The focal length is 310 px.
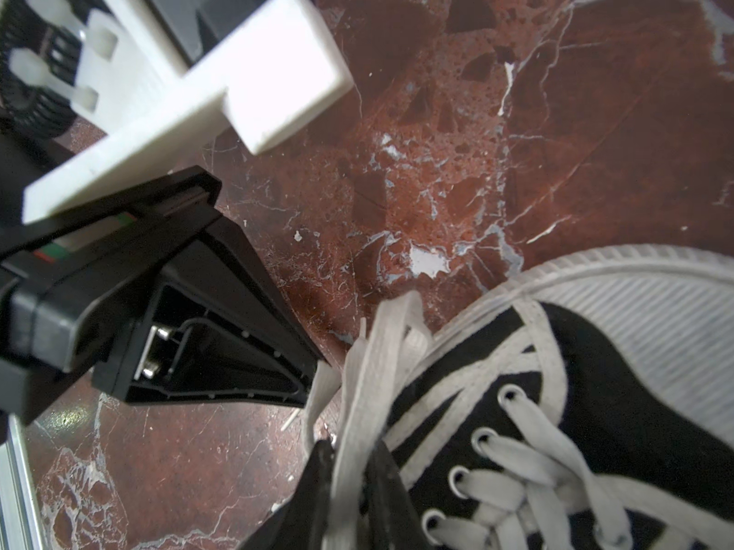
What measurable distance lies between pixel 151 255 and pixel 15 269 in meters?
0.028

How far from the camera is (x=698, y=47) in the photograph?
0.463ft

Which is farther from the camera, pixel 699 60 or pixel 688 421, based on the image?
pixel 699 60

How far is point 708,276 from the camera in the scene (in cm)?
9.8

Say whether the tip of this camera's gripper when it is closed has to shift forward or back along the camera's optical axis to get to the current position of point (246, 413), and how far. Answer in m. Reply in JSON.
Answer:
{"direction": "forward", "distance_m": 0.086}

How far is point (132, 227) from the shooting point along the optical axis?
0.089m

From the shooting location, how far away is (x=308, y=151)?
19.4 centimetres

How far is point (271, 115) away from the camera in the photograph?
0.233 feet

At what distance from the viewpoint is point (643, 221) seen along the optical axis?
137mm

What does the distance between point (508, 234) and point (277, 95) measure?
0.398ft

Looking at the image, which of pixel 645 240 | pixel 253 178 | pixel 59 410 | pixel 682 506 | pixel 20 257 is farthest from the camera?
pixel 59 410

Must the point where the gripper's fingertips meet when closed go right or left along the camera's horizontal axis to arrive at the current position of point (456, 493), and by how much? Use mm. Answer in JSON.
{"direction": "right", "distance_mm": 35}

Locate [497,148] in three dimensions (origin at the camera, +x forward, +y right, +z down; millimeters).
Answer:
(160, 64, -59)

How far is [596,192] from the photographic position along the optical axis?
0.144 m

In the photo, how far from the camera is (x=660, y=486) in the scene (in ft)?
0.304

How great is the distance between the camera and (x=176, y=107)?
69 millimetres

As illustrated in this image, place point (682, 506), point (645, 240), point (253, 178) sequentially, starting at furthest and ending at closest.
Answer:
1. point (253, 178)
2. point (645, 240)
3. point (682, 506)

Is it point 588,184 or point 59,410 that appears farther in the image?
point 59,410

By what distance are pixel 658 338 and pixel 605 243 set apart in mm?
53

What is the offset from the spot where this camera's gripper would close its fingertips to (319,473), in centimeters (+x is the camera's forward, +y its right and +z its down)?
(-1.8, -0.4, -0.5)

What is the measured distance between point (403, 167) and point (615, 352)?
120 millimetres

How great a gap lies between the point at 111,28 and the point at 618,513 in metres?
0.180

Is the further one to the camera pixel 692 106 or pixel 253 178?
pixel 253 178

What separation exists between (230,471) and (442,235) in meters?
0.174

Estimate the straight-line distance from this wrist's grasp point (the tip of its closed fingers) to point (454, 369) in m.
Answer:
0.047

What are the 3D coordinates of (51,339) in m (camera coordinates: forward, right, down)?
(0.065, -0.071, 0.014)

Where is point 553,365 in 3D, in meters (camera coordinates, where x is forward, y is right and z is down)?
(0.104, 0.059, 0.027)
